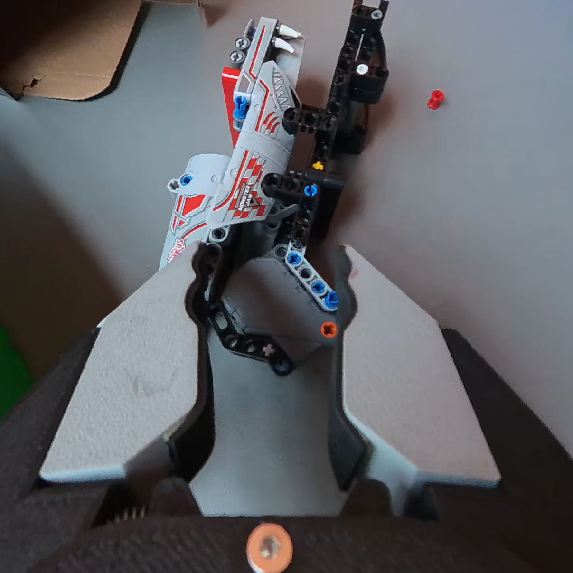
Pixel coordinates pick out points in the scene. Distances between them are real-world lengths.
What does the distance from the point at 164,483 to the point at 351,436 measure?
33 millimetres

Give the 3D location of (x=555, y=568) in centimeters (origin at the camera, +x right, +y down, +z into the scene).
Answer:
(3.6, 3.8, 5.3)

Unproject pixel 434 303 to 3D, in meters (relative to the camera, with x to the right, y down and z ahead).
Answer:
(0.076, 0.009, 0.200)

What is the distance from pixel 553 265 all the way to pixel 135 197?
0.230 meters

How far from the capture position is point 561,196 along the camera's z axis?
0.712 ft

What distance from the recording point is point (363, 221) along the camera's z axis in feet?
0.695

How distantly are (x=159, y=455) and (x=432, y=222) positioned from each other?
0.189 m

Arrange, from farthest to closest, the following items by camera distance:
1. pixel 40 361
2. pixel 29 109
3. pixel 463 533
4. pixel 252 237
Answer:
pixel 29 109, pixel 40 361, pixel 252 237, pixel 463 533

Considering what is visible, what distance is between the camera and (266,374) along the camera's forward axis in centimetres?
18.9

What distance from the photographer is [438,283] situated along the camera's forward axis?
20.3 centimetres

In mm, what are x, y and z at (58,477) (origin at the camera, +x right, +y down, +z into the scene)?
(-37, 31, 61)

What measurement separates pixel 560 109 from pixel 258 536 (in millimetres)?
282

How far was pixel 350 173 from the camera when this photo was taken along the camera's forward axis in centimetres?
22.0

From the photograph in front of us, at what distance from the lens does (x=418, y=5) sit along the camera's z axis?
0.253m

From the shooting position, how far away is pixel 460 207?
215mm

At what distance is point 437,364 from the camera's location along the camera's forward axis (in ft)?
0.275

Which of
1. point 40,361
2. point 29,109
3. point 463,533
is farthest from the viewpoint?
point 29,109

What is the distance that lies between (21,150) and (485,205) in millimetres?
269

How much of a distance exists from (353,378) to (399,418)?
0.012 m

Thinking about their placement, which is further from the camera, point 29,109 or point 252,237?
point 29,109

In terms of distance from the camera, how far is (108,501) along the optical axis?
5.8 cm
